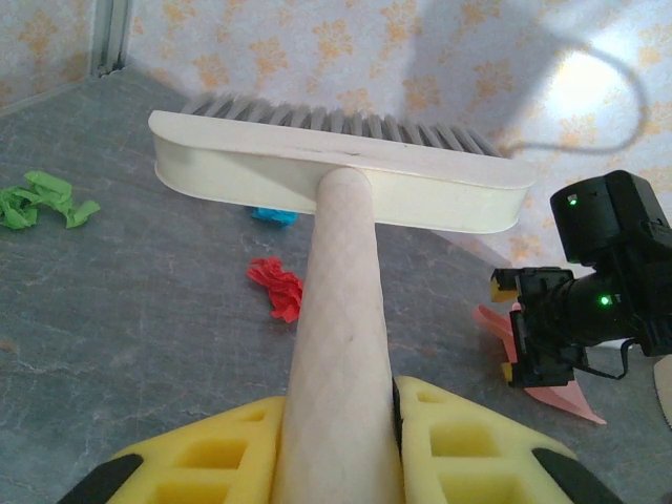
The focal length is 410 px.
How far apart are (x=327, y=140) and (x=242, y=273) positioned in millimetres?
278

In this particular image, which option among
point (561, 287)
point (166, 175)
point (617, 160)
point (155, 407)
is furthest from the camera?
point (617, 160)

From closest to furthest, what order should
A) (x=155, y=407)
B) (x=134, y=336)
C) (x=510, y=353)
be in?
(x=155, y=407)
(x=134, y=336)
(x=510, y=353)

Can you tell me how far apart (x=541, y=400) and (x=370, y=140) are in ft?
1.474

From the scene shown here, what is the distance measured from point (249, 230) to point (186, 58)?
32.4 cm

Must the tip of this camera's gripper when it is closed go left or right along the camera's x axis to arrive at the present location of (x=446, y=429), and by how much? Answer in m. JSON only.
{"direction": "right", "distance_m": 0.018}

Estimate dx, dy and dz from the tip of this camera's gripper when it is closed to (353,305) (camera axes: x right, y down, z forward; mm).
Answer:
(4, -23, 1)

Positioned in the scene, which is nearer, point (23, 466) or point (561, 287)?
point (23, 466)

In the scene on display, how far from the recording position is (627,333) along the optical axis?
0.307 metres

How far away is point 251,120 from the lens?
0.556 feet

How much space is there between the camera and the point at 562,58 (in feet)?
1.709

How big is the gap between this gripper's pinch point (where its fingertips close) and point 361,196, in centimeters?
6.8

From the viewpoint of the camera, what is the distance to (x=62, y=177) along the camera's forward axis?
394 millimetres

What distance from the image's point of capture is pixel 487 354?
503mm

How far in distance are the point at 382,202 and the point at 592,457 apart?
0.477 meters

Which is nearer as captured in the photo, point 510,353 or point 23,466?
point 23,466

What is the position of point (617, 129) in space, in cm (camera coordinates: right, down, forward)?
(39.1, -16.8, 55.7)

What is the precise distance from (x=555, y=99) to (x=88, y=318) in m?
0.599

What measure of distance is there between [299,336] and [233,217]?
39.0 centimetres

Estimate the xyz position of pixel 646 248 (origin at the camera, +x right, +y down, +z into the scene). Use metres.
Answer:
(0.224, -0.003, 0.290)

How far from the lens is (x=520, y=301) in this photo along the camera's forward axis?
0.414 metres

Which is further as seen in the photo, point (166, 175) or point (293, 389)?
point (166, 175)

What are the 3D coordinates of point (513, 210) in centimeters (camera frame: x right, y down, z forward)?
(7.3, -1.7, 16.4)

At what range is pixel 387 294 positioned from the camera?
49.5 centimetres

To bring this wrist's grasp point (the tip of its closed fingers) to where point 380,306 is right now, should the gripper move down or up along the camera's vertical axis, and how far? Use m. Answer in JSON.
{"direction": "up", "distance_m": 0.022}

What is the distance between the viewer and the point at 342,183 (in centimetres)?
14.0

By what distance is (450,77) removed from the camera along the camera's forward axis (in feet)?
1.831
